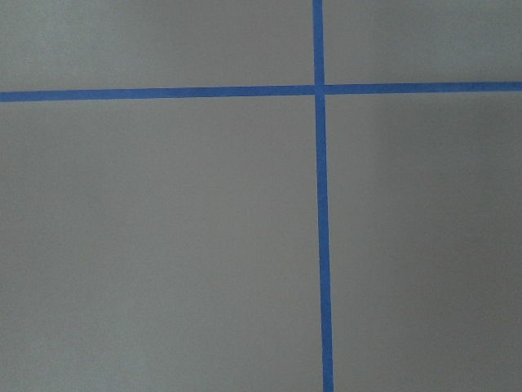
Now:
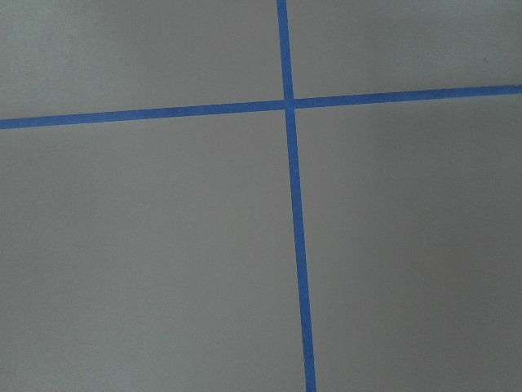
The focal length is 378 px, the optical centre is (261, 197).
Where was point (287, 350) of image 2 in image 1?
[305, 340]
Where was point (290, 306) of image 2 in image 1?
[311, 296]
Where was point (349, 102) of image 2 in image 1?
[381, 90]
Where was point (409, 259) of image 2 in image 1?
[434, 254]
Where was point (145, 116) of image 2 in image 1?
[172, 95]
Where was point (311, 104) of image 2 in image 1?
[342, 90]
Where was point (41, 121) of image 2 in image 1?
[65, 95]
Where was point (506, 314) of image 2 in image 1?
out of view
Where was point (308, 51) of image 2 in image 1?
[342, 36]
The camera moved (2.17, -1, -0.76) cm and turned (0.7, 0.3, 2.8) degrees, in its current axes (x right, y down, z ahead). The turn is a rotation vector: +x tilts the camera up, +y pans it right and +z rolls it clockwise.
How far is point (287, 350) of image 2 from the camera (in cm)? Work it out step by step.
Match in image 1: (305, 340)
Lens distortion: small
Without the rotation = (305, 340) rotated by (-0.7, -0.3, -2.8) degrees = (310, 343)
Shift in x = 310 - 287 = 23 px
Pixels from centre = 310 - 261 = 49 px
Depth = (focal length * move right - pixels from centre * move ahead) / shift = (378 * 2.17 - 49 * (-0.76)) / 23 = (820.26 - (-37.24)) / 23 = 857.5 / 23 = 37.3 cm
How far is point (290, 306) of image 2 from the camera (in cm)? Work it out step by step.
Match in image 1: (311, 296)
Lens distortion: small
Without the rotation = (311, 296) rotated by (-0.7, -0.3, -2.8) degrees = (314, 298)
Shift in x = 314 - 290 = 24 px
Pixels from centre = 314 - 261 = 53 px
Depth = (focal length * move right - pixels from centre * move ahead) / shift = (378 * 2.17 - 53 * (-0.76)) / 24 = (820.26 - (-40.28)) / 24 = 860.54 / 24 = 35.9 cm
